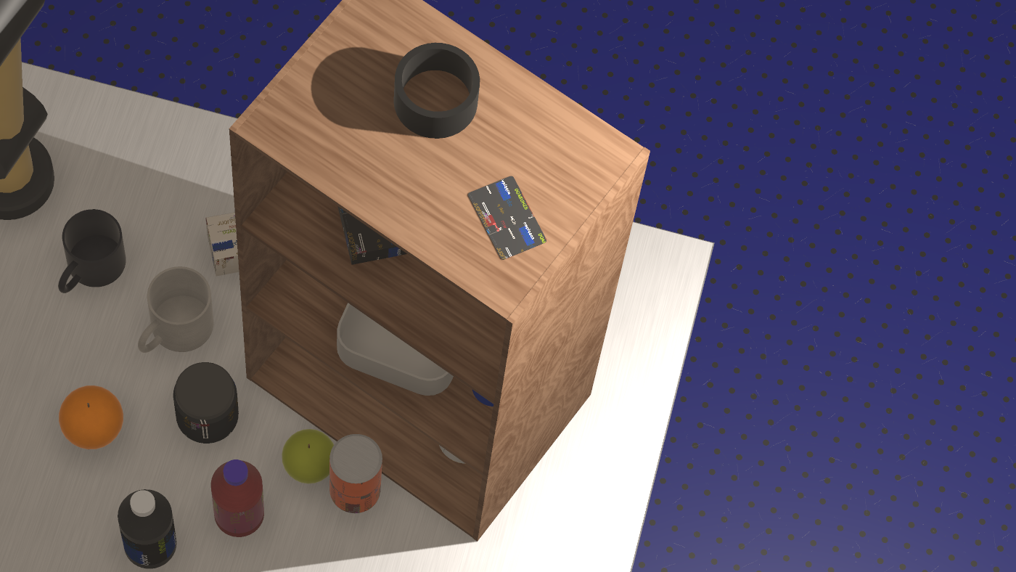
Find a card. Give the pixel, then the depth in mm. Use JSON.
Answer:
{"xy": [507, 218], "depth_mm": 2869}

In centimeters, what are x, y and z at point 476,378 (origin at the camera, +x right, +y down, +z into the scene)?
(-3.6, 10.5, 304.7)

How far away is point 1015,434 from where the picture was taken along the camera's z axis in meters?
4.35

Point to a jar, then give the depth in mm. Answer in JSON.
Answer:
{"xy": [205, 403], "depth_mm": 3423}

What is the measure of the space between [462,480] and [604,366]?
25.3 cm

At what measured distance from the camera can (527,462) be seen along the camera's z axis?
3.44 m

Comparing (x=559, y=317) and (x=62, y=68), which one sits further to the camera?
(x=62, y=68)

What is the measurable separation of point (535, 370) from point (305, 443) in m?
0.46

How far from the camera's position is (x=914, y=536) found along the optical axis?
427.0cm

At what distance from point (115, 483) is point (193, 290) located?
27.8 centimetres

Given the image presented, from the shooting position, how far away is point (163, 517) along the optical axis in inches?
130.98

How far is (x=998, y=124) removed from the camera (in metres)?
4.58

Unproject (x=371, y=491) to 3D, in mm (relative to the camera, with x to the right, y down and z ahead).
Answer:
(-173, 261, 3419)

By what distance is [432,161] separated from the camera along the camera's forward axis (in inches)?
113.87

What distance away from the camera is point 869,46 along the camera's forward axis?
4.63 m

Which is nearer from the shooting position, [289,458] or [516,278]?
[516,278]

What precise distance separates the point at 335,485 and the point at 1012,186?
1.61m

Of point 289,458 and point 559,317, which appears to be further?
point 289,458

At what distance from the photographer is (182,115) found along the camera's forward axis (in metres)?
3.69
